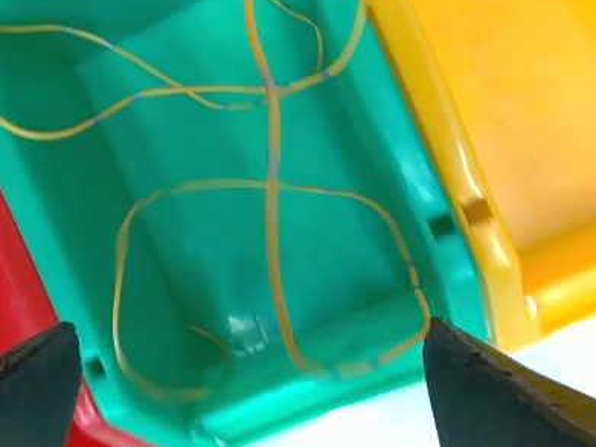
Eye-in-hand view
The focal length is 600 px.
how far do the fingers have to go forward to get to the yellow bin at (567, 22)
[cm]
12.9
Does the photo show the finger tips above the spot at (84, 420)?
yes
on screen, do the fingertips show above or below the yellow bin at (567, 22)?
below
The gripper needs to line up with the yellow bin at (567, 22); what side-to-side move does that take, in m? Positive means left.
-0.117
